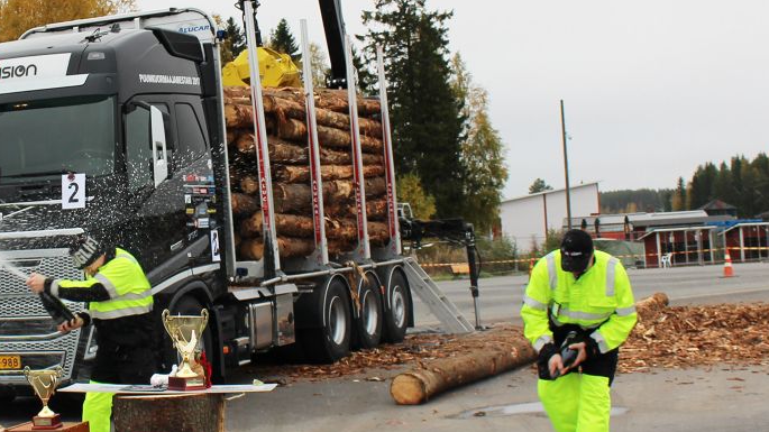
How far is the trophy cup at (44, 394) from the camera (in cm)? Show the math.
Edges: (42, 369), (43, 428)
Actual span ~ 30.7 cm
Span in the image = sqrt((43 - 42)**2 + (428 - 369)**2) = 59 px
Focal length ~ 1200 px
Depth = focal length * actual span / span in the image = 1200 * 30.7 / 59 = 624.4 cm
